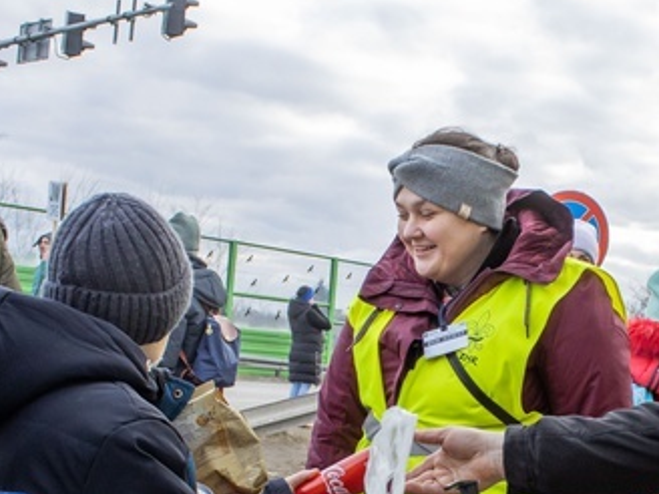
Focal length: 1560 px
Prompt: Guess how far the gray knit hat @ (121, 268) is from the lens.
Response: Approx. 217 centimetres

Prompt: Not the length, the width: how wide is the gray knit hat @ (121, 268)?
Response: Approx. 21 centimetres

